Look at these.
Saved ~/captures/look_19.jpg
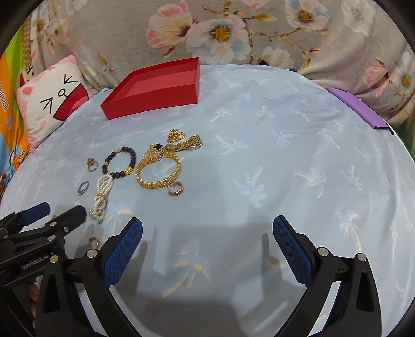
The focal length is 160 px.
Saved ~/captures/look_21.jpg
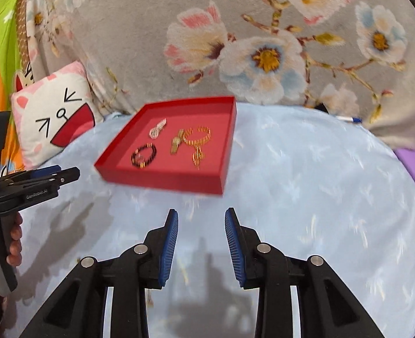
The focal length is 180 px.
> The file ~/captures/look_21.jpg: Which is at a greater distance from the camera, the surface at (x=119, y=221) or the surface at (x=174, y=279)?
the surface at (x=119, y=221)
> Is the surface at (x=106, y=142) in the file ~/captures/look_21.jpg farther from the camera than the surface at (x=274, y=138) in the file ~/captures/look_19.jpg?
yes
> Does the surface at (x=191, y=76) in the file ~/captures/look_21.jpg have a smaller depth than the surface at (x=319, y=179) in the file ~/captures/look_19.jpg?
no
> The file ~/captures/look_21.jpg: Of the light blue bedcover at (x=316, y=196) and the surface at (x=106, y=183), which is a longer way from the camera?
the surface at (x=106, y=183)
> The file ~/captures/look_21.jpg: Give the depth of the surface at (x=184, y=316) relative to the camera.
13.8 centimeters
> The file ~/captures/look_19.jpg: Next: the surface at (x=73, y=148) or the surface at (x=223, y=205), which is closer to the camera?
the surface at (x=223, y=205)
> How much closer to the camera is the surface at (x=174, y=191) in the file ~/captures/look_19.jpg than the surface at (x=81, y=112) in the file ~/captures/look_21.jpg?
31.3 centimeters
